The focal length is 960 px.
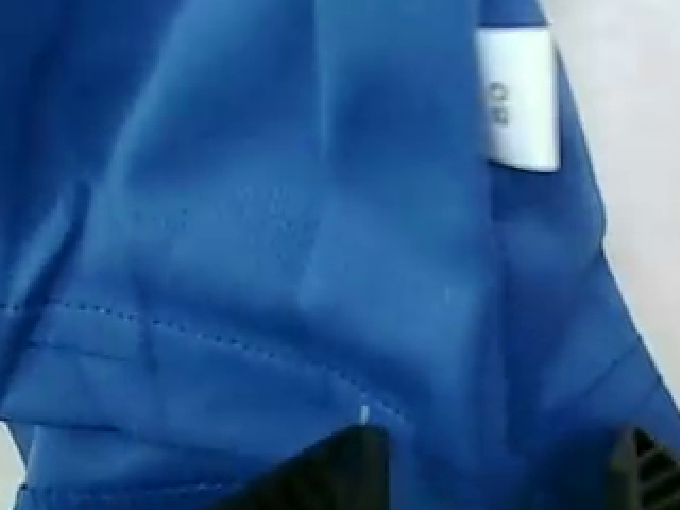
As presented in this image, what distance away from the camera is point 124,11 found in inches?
6.27

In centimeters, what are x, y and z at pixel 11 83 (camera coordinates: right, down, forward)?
(-5.2, -2.7, 16.2)

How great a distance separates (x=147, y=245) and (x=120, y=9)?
0.04 metres

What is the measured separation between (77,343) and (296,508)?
74mm

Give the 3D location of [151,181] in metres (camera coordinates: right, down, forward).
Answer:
(-0.030, -0.012, 0.162)

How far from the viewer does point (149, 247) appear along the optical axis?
165 millimetres

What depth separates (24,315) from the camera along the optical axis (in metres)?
0.17

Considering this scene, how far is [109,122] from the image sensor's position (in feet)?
0.54

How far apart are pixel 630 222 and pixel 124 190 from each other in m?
0.09

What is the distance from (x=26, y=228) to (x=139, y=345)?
27 mm

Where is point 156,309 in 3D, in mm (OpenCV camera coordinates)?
(-31, 9, 167)

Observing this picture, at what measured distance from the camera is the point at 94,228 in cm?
16.9

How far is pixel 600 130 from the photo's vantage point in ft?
0.55

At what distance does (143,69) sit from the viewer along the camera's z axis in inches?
6.36

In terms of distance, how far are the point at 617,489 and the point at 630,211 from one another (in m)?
0.07

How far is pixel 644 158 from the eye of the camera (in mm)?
168

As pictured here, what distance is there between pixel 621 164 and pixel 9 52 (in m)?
0.10

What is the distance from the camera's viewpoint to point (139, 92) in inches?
6.40
